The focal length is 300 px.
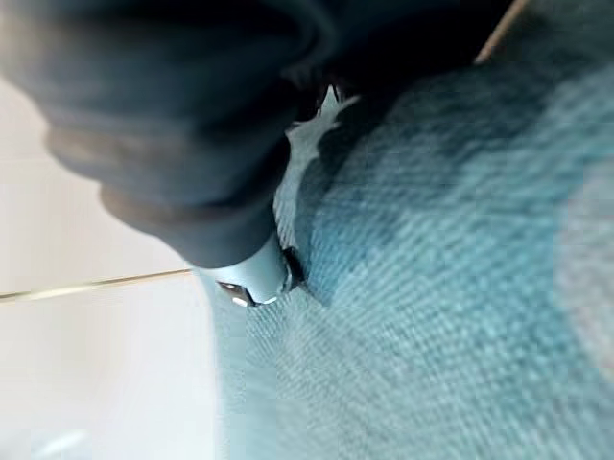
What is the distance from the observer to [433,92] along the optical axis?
0.067 m

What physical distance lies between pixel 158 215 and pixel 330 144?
0.052 meters

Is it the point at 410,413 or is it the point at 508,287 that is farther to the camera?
the point at 410,413

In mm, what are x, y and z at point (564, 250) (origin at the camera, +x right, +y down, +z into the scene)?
(46, 1, 52)

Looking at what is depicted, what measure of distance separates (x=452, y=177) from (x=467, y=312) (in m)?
0.030

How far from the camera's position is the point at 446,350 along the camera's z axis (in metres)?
0.072

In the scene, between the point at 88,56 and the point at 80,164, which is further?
the point at 80,164

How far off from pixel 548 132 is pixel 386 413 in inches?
3.21

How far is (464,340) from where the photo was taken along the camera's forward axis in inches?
2.67

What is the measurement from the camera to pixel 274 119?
0.203 feet

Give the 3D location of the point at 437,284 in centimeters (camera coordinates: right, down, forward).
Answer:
(3.3, 0.9, 7.0)

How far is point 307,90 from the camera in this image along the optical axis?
0.267ft

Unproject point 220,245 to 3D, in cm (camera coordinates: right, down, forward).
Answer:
(-2.0, 0.0, 8.4)

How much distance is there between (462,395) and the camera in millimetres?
70

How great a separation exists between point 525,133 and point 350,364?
79 mm

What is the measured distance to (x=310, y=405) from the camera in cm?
12.4

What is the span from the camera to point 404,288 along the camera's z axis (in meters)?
0.077

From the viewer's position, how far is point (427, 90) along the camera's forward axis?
6.9 centimetres

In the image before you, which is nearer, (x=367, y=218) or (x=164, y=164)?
(x=164, y=164)

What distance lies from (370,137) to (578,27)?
41 millimetres

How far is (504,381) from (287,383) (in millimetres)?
92
